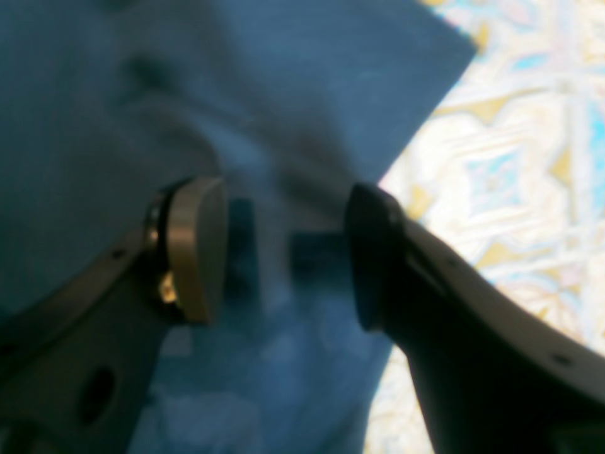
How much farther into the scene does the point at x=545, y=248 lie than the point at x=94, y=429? Something like 116 mm.
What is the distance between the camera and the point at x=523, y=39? About 169 mm from the camera.
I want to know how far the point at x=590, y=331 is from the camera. The point at x=590, y=331 sits about 186 mm away.
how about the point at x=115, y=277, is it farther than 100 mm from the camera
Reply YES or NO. NO.
